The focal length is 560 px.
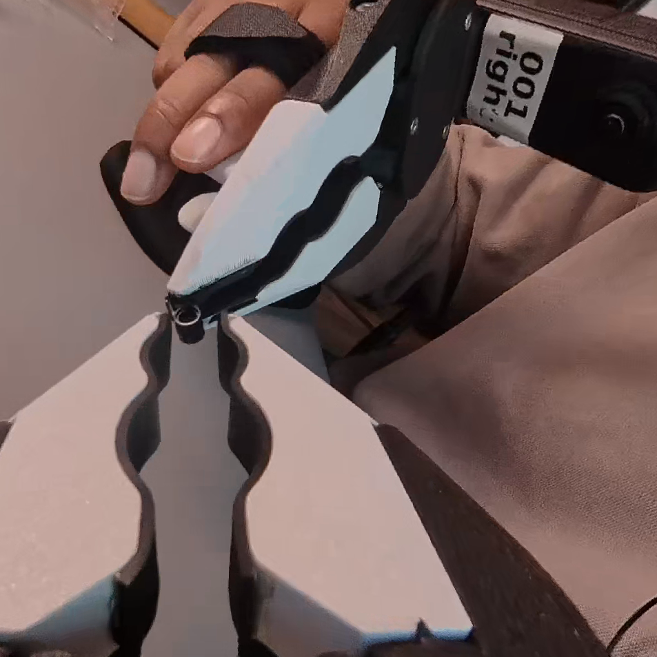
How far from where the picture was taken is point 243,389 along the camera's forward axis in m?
0.10

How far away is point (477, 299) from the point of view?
414 mm

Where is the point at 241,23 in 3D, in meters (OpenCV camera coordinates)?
(-0.030, -0.094, 0.179)

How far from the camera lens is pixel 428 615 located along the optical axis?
2.68 inches

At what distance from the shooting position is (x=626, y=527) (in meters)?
0.24

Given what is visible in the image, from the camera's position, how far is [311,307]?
44.2 centimetres

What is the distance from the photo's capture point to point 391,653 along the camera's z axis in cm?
6.3

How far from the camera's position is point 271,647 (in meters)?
0.07

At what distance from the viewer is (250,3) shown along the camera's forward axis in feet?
0.61

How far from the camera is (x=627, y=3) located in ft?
2.52

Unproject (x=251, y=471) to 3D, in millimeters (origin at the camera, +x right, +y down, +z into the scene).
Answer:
(-15, 26, 99)

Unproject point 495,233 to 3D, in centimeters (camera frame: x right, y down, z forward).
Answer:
(9.9, -5.9, 40.5)
